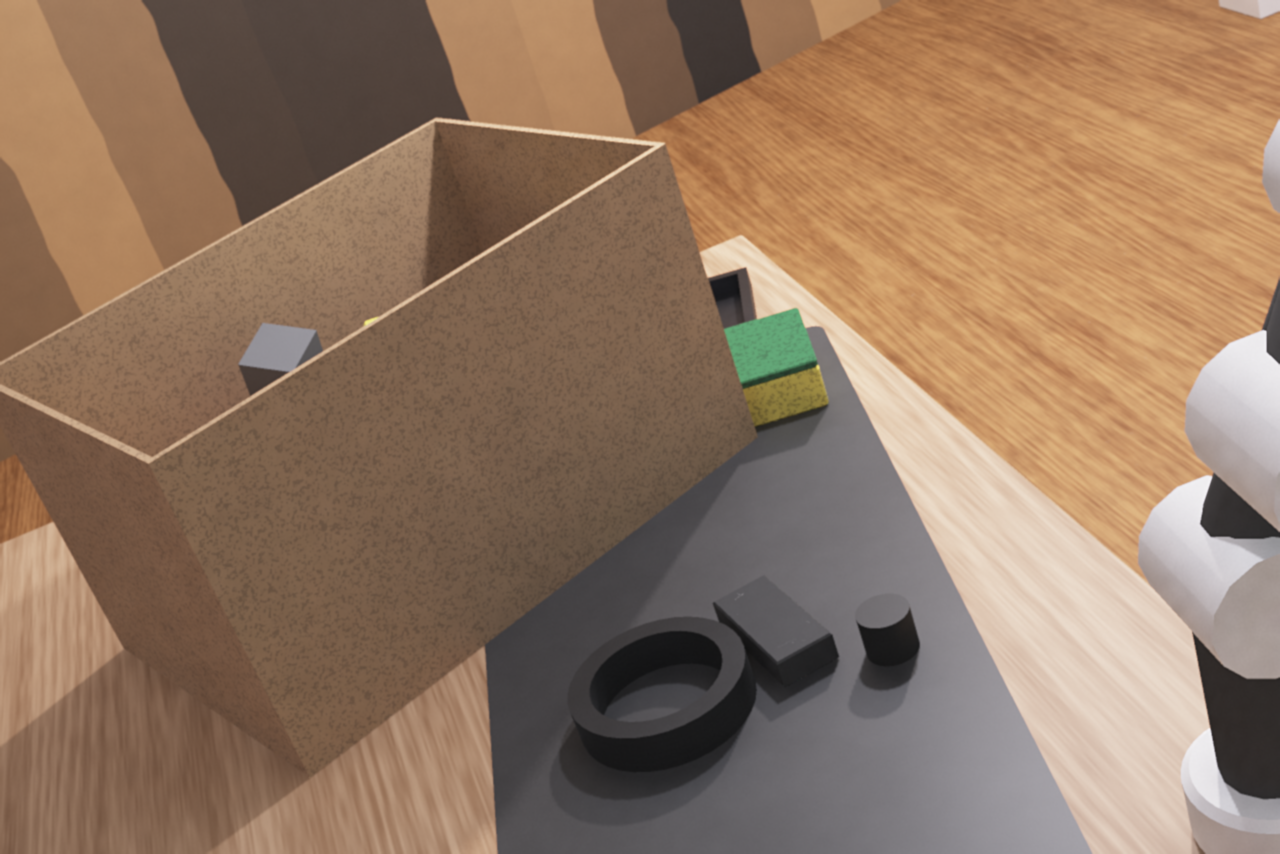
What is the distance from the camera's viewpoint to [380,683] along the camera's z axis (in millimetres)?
1028

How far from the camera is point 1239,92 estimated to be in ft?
10.476

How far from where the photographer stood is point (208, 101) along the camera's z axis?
3467 mm

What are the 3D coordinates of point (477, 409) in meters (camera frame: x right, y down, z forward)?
(-0.096, -0.010, 1.034)

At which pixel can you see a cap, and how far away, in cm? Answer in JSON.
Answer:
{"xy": [887, 629], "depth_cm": 92.4}

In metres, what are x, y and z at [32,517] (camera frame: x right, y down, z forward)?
(-1.111, 0.165, 3.188)

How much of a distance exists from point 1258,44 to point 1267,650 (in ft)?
9.699

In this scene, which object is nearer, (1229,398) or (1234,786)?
(1229,398)

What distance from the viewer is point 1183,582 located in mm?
689

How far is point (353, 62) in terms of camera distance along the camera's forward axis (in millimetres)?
3595

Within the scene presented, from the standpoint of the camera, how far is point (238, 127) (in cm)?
351.2

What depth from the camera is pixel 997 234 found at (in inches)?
117.79

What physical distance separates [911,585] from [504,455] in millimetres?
255

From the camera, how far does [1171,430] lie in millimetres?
2330

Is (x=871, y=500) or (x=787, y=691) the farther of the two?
(x=871, y=500)

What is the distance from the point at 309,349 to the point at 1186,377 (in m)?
1.605

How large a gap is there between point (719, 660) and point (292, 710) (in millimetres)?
245

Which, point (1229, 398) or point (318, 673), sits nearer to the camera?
point (1229, 398)
